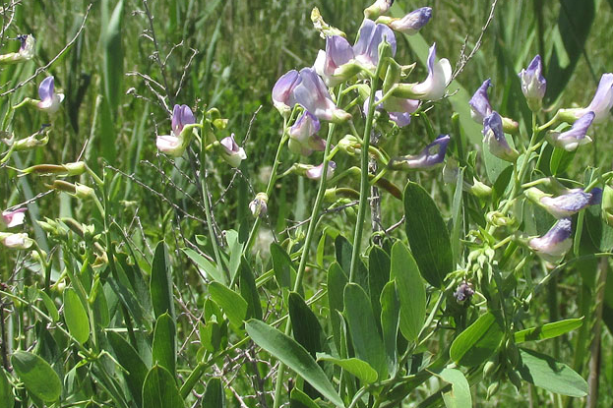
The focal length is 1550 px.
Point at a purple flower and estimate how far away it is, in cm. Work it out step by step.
Location: (565, 200)
Edges: (525, 196), (602, 197)
Span in pixels = sqrt((602 - 525)**2 + (197 - 196)**2) = 77 px
Actual span ~ 2.1 cm
Distance from the camera = focal length * actual span / span in pixels = 1550 * 2.1 / 77 = 42.3 cm
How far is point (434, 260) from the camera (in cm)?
44.7
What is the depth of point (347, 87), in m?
0.465
